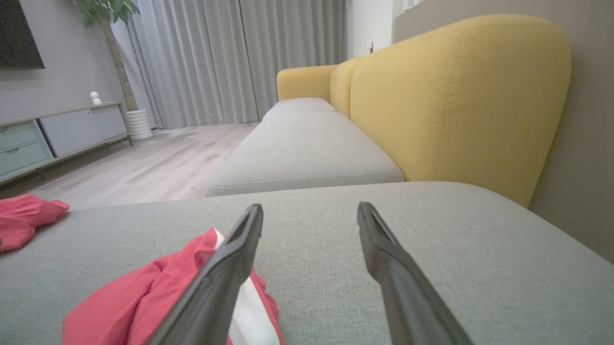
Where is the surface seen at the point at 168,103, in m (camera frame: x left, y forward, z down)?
(2.085, 3.648, -1.035)

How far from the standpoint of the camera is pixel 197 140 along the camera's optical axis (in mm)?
2797

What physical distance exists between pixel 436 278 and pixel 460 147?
42.1 cm

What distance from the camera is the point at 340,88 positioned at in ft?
6.178

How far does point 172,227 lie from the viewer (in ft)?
1.138

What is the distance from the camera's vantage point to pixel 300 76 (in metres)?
2.716

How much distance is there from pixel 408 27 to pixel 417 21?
0.382ft

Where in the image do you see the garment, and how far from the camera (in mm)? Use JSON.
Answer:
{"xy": [138, 303], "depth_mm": 164}

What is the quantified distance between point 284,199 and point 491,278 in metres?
0.304

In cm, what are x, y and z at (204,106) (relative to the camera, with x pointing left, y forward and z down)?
(156.1, 368.3, -100.2)

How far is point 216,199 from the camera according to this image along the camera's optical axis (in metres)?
0.452

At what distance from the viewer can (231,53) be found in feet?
11.270

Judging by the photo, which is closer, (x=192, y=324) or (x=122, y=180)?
(x=192, y=324)

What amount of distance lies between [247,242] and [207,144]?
2.662 metres

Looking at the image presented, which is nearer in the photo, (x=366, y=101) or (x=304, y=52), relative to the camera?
(x=366, y=101)

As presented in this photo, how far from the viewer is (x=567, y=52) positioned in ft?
1.558

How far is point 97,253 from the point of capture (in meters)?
0.300

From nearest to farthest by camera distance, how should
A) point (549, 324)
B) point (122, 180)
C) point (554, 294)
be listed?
point (549, 324) → point (554, 294) → point (122, 180)
